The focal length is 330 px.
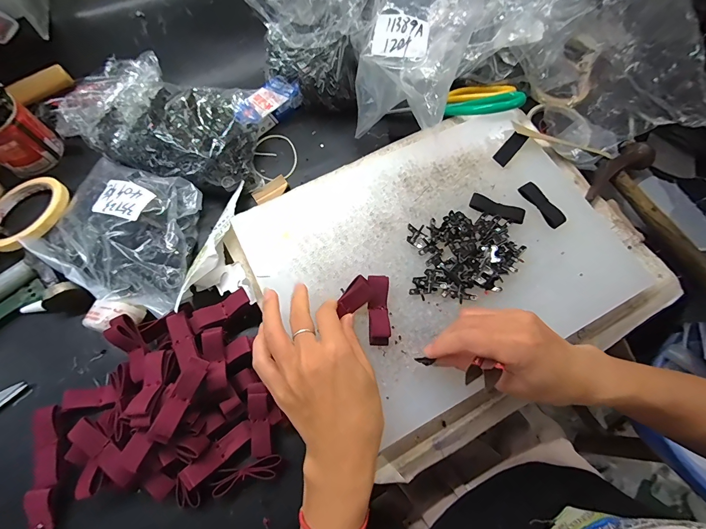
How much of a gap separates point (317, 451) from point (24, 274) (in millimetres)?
353

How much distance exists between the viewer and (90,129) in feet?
1.238

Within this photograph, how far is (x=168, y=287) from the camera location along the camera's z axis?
342 mm

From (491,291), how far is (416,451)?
162 mm

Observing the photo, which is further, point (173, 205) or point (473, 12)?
point (473, 12)

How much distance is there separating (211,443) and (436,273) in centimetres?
25.7

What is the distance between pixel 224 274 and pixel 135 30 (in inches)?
13.68

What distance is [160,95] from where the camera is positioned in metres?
0.394

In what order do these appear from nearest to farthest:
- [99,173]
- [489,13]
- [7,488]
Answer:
[7,488]
[99,173]
[489,13]

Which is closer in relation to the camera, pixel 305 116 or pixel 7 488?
pixel 7 488

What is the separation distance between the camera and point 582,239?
1.157 ft

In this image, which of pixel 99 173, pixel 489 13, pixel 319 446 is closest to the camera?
pixel 319 446

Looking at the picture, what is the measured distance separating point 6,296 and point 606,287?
1.999 feet

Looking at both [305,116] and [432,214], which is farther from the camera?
[305,116]

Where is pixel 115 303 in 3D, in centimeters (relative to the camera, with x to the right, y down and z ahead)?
(-22.6, 3.7, 31.7)

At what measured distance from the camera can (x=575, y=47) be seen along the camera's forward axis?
1.726 feet

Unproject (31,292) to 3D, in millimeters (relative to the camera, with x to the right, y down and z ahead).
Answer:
(-334, 29, 347)

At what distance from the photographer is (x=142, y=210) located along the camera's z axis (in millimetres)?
337

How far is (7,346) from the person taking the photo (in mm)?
332

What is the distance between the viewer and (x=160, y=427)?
0.267 m

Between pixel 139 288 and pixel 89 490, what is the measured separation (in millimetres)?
173

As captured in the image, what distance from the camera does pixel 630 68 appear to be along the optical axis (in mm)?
438

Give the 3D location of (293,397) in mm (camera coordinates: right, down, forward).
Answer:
(-43, 95, 240)
